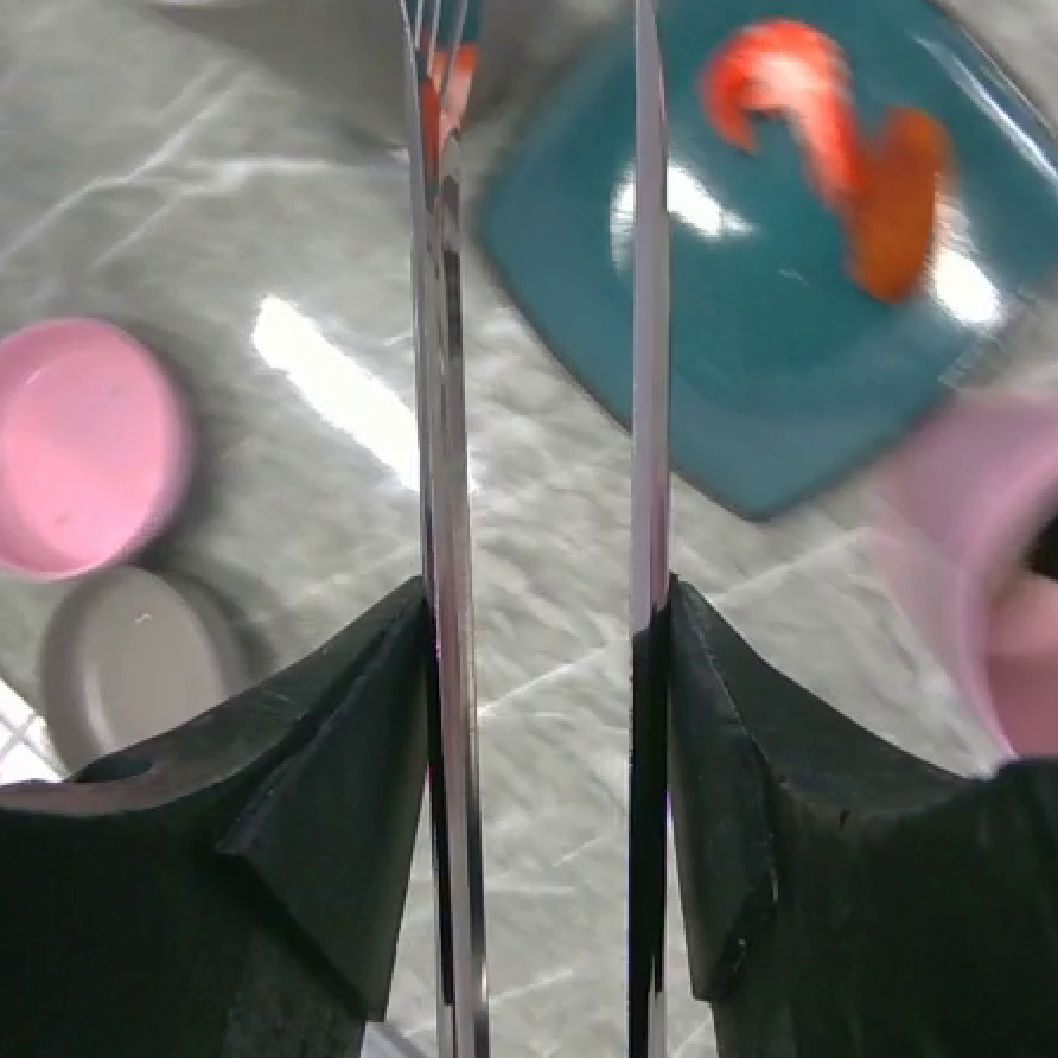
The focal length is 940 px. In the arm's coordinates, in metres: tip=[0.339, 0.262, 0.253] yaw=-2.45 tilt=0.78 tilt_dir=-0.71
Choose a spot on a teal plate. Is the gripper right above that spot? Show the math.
Teal plate: at (753, 418)
Where the gripper would land: (667, 470)
Gap right in the picture ≈ 0.032 m
Gap up in the picture ≈ 0.020 m
Picture right, in the arm's axes = (cos(yaw), sin(yaw)) = (cos(-2.45), sin(-2.45)) = (-0.770, -0.638)
Picture up, in the arm's axes = (-sin(yaw), cos(yaw)) = (0.638, -0.770)
Move = gap right × picture right + gap up × picture up = 0.032 × (-0.770, -0.638) + 0.020 × (0.638, -0.770) = (-0.012, -0.036) m
New position = tip + move = (0.339, 0.262) + (-0.012, -0.036) = (0.327, 0.226) m
Length of the move = √((-0.012)² + (-0.036)²) = 0.038 m
Lined up (within 0.02 m)? 0.038 ≥ 0.02, so no
